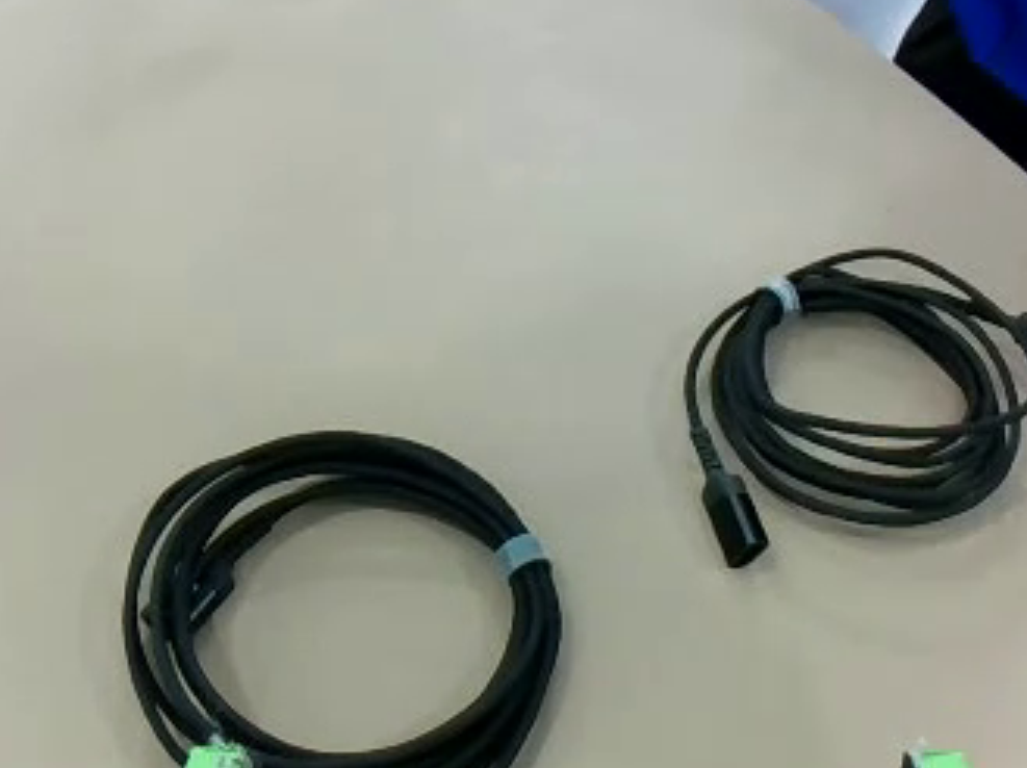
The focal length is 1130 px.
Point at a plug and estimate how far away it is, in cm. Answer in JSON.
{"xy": [735, 516], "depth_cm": 38.9}
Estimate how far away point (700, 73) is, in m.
0.58
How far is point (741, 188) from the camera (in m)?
0.53
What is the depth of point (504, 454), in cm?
41.9
